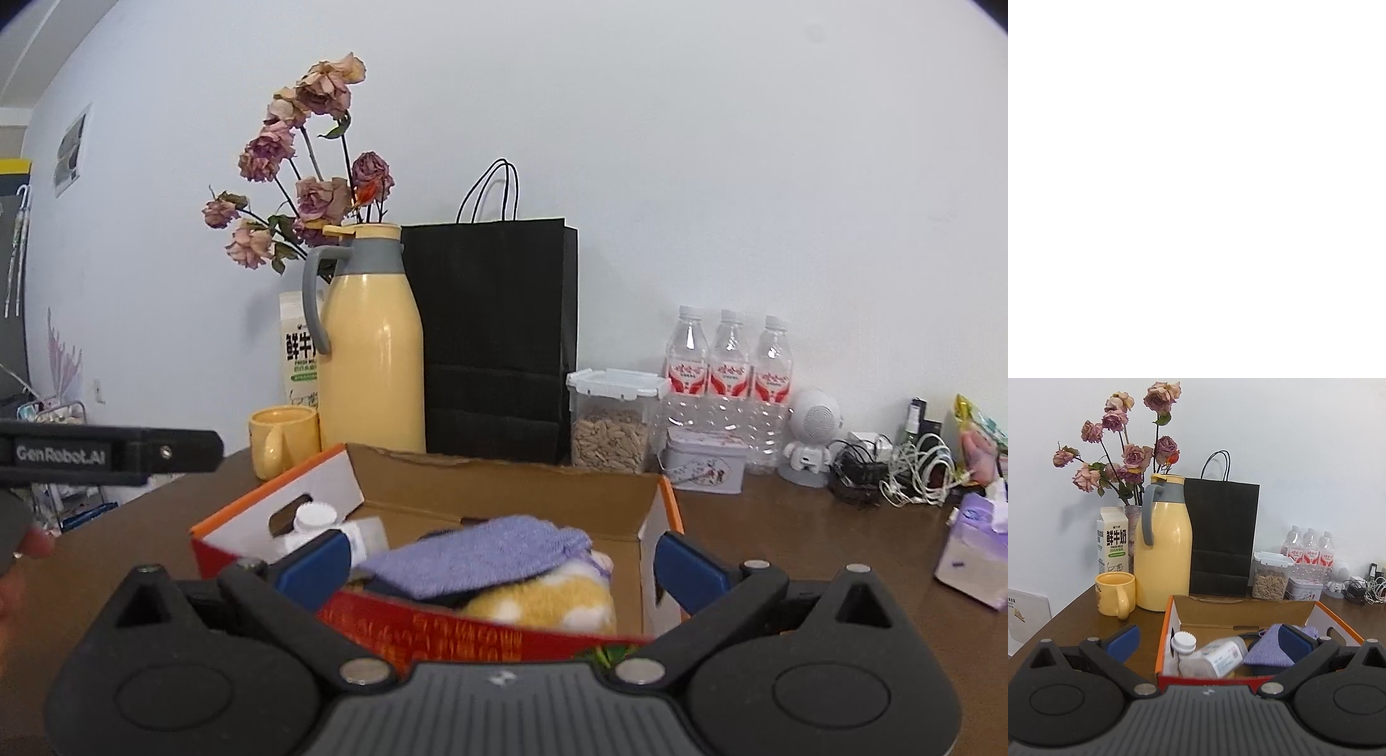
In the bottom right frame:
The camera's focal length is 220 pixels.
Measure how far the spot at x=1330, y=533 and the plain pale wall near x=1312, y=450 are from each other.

about 30.8 cm

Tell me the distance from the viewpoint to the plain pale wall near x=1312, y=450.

about 60.8 cm

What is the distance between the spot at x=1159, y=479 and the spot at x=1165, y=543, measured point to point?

about 14.2 cm

